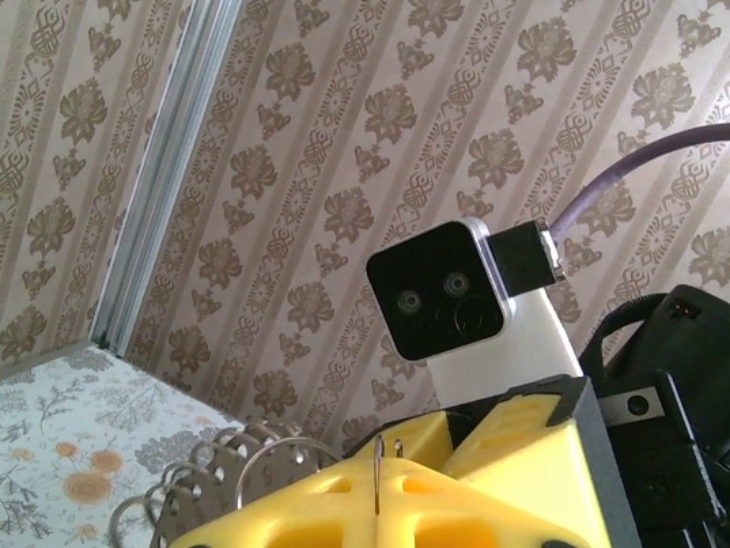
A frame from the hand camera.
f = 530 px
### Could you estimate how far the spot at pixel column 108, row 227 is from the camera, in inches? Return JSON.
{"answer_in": 27.3}

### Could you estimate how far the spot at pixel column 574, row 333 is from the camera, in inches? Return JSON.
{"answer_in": 25.7}

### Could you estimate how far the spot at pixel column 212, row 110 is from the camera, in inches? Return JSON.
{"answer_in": 27.9}

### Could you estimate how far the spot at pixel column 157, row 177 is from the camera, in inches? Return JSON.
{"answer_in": 28.1}

